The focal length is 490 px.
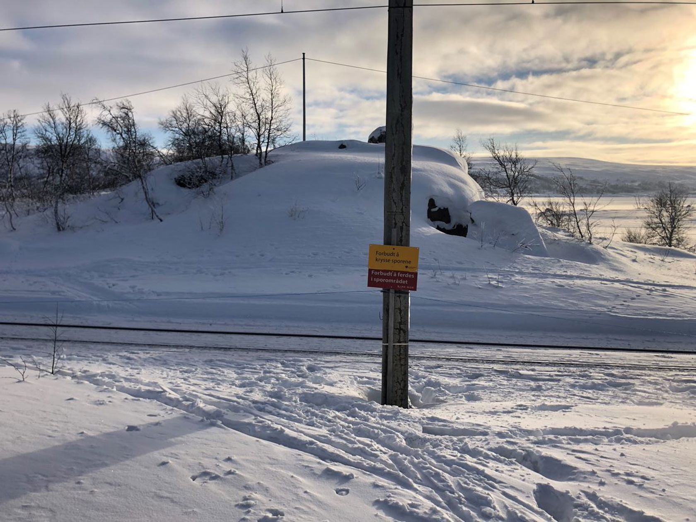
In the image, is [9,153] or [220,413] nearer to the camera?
[220,413]

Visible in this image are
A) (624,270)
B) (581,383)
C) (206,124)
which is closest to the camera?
(581,383)

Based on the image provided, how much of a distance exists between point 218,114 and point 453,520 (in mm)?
27032

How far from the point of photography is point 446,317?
11.4m

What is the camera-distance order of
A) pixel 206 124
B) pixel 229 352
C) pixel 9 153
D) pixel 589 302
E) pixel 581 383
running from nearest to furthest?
1. pixel 581 383
2. pixel 229 352
3. pixel 589 302
4. pixel 206 124
5. pixel 9 153

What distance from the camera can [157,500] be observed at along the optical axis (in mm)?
3096

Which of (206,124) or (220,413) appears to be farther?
(206,124)

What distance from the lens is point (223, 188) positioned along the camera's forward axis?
2303cm

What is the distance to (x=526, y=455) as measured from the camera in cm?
423

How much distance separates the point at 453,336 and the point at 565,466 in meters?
6.10

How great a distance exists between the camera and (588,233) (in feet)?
89.8

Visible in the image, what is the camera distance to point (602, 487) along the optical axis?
3637 mm

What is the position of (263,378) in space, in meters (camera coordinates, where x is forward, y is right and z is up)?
(6.60, -1.13, -1.57)

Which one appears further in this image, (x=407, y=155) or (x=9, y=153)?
(x=9, y=153)

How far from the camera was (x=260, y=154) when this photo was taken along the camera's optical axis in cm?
2862

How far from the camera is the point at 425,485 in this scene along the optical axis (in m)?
3.66

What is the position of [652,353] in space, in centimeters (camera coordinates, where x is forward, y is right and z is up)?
(896, 552, -168)

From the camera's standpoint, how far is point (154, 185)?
2594 cm

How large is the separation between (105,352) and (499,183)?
34534 mm

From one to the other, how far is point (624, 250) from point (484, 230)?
7380 mm

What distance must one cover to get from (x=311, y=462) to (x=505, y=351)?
5986 mm

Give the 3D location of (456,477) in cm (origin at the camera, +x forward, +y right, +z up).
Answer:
(379, 83, -166)

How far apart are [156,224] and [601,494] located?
67.6 ft
